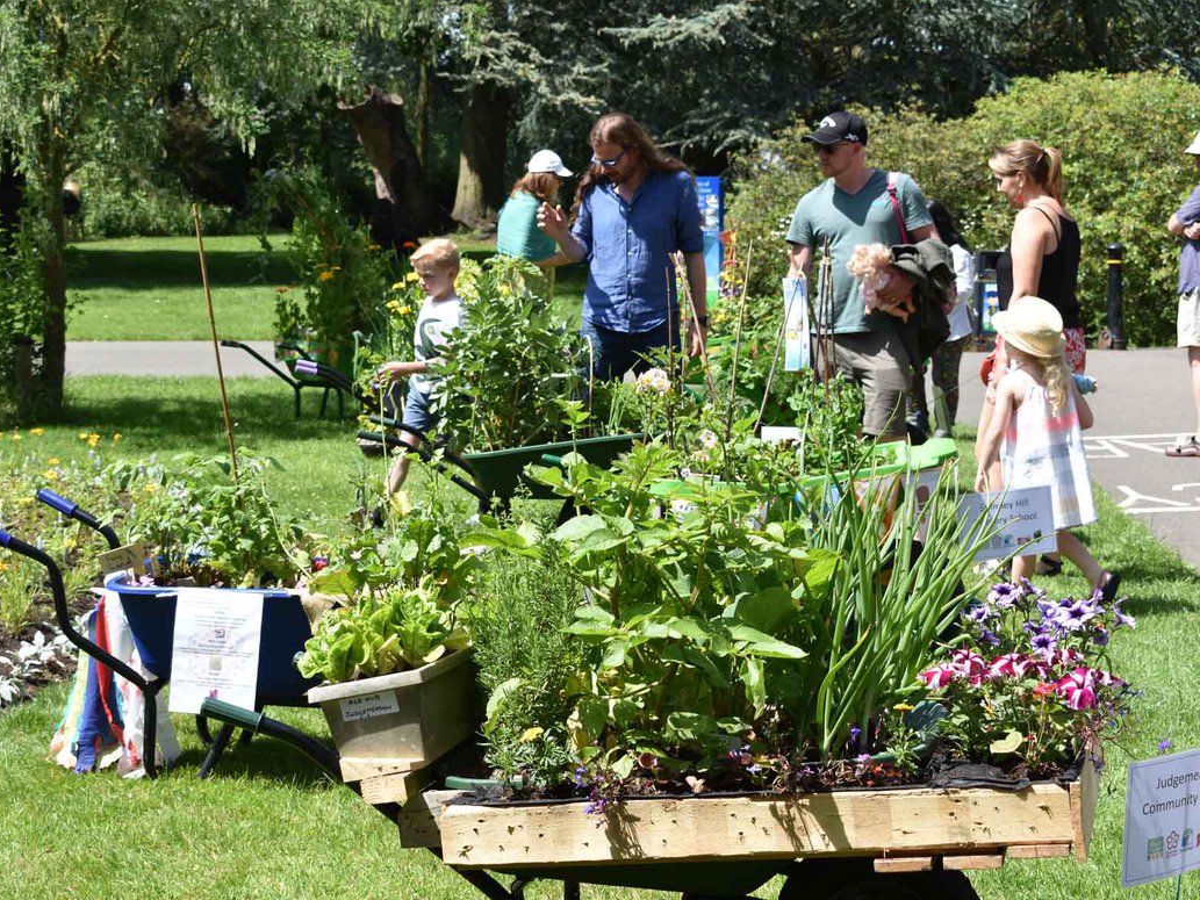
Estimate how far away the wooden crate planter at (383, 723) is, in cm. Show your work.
Endpoints: (331, 737), (481, 698)
Actual span ≈ 31.0 cm
Span in the image = √((481 - 331)² + (737 - 698)²) = 155 px
Focal length ≈ 3080 px
Depth = focal length · actual span / span in the image = 3080 · 31.0 / 155 = 616.0 cm
